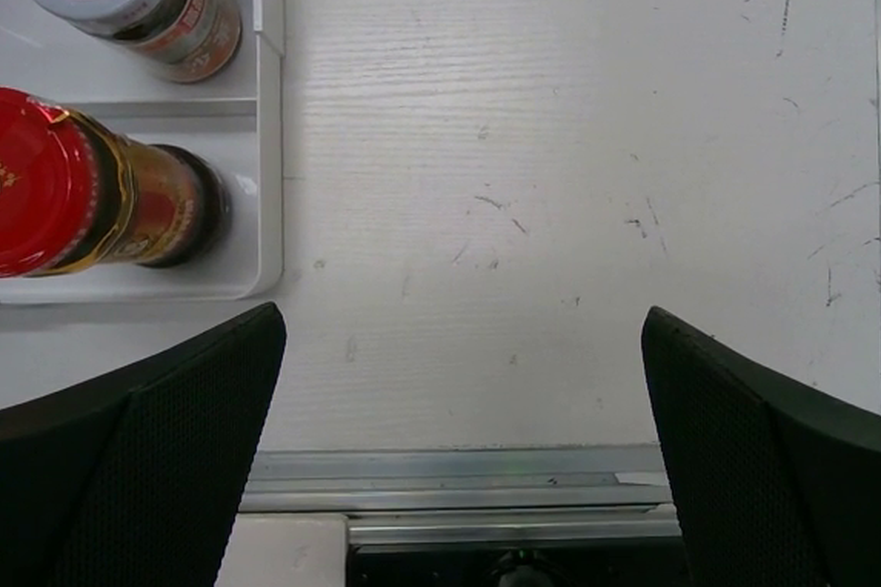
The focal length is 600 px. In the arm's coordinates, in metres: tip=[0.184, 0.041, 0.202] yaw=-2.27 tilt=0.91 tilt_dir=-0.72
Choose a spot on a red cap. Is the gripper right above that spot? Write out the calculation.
Red cap: at (43, 159)
Spot straight below the gripper: (469, 288)
Gap right in the picture: about -0.144 m
Gap up in the picture: about 0.049 m
Picture right, in the arm's axes = (cos(yaw), sin(yaw)) = (cos(-2.27), sin(-2.27)) = (-0.644, -0.765)
Picture up, in the arm's axes = (-sin(yaw), cos(yaw)) = (0.765, -0.644)
Move = gap right * picture right + gap up * picture up = -0.144 * (-0.644, -0.765) + 0.049 * (0.765, -0.644) = (0.130, 0.079) m
Target = tip + move = (0.184, 0.041) + (0.130, 0.079) = (0.314, 0.120) m
Length of the move = sqrt(0.130^2 + 0.079^2) = 0.152 m
Lined up (within 0.02 m)? 0.152 >= 0.02, so no
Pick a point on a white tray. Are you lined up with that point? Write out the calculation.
White tray: at (225, 117)
Spot straight below the gripper: (469, 288)
Gap right in the picture: about -0.139 m
Gap up in the picture: about 0.097 m
Picture right, in the arm's axes = (cos(yaw), sin(yaw)) = (cos(-2.27), sin(-2.27)) = (-0.644, -0.765)
Picture up, in the arm's axes = (-sin(yaw), cos(yaw)) = (0.765, -0.644)
Move = gap right * picture right + gap up * picture up = -0.139 * (-0.644, -0.765) + 0.097 * (0.765, -0.644) = (0.164, 0.044) m
Target = tip + move = (0.184, 0.041) + (0.164, 0.044) = (0.348, 0.085) m
Length of the move = sqrt(0.164^2 + 0.044^2) = 0.170 m
Lined up (within 0.02 m)? 0.170 >= 0.02, so no
